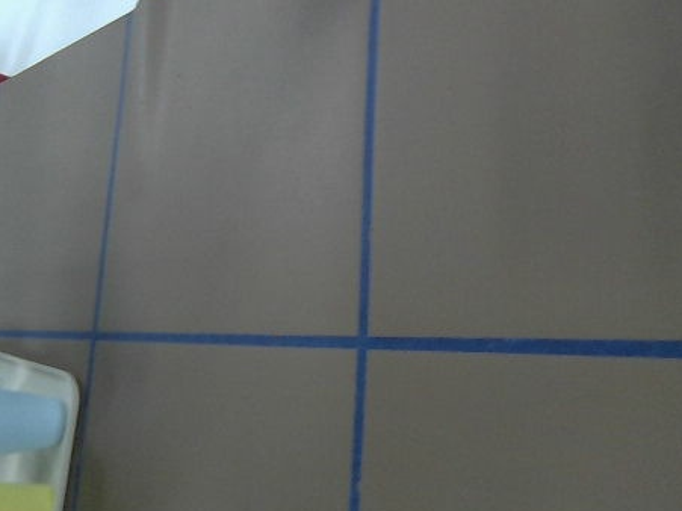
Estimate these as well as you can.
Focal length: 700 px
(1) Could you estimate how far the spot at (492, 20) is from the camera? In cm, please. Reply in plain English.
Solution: Seen from the camera, the spot at (492, 20) lies at a depth of 49.0 centimeters.
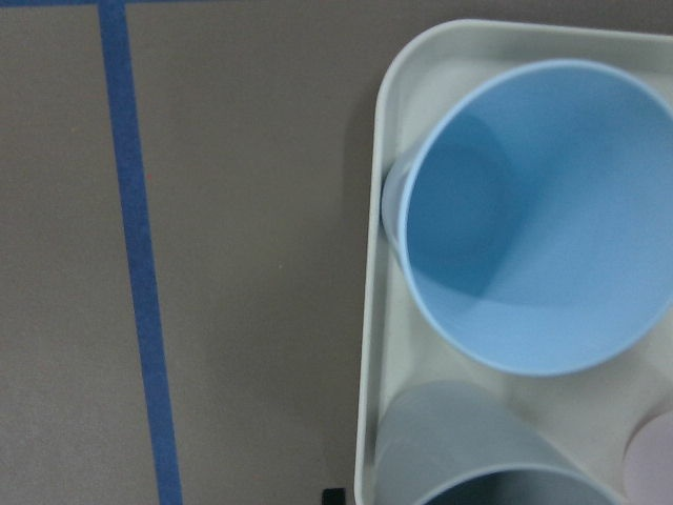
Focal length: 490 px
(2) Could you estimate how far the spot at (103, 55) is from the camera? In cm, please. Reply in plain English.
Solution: Seen from the camera, the spot at (103, 55) lies at a depth of 18.1 centimeters.
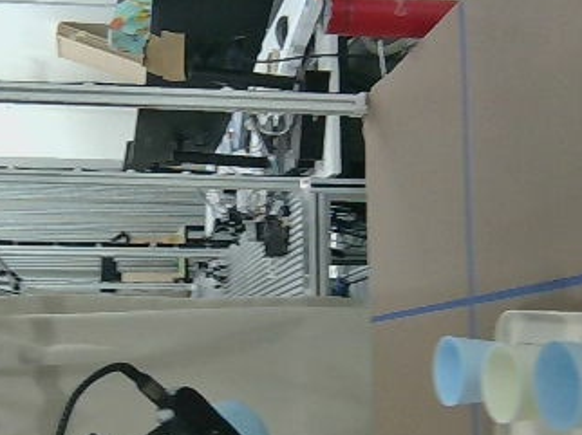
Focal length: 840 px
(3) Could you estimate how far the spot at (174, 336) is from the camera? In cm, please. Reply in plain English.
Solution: Seen from the camera, the spot at (174, 336) lies at a depth of 194.7 centimeters.
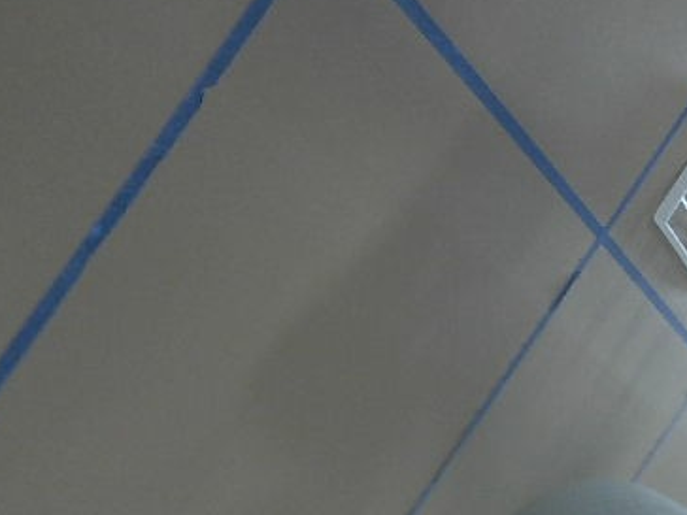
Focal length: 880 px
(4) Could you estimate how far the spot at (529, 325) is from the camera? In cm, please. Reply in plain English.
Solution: Seen from the camera, the spot at (529, 325) lies at a depth of 69.7 centimeters.
